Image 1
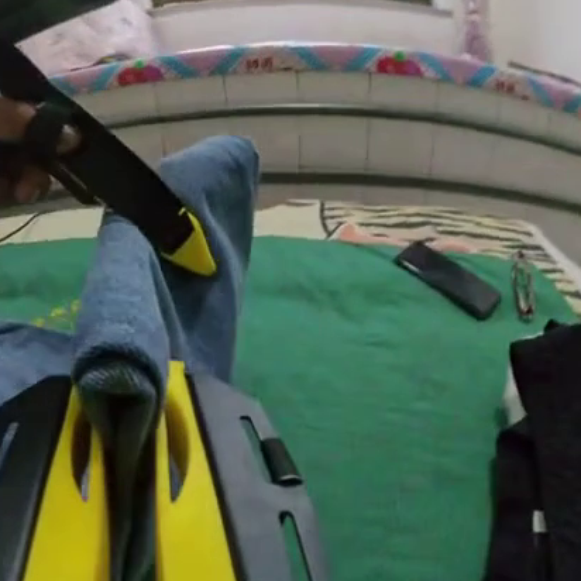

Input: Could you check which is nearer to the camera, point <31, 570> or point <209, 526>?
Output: Point <31, 570>.
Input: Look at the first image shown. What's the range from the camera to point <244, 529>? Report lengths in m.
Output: Roughly 0.066 m.
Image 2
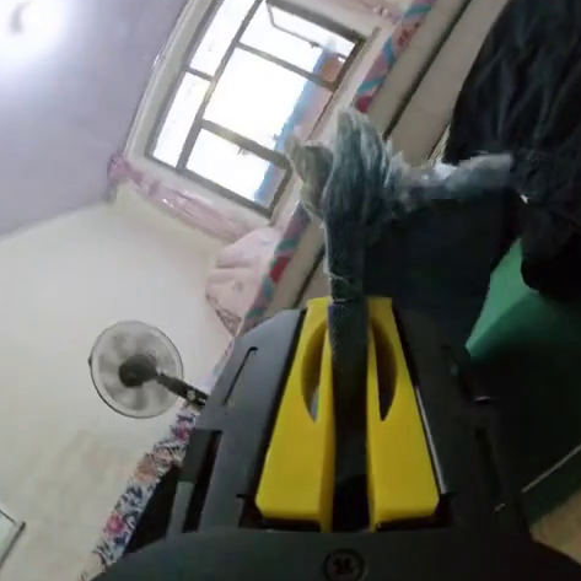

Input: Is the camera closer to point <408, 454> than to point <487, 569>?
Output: No.
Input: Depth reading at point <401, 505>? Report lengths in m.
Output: Roughly 0.055 m.
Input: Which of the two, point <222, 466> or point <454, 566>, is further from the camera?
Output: Point <222, 466>.
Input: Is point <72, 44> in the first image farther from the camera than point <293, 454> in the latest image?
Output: Yes.
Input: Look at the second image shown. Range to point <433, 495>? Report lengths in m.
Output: Roughly 0.055 m.
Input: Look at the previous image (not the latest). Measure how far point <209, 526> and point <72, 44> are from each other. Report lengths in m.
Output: Roughly 2.590 m.
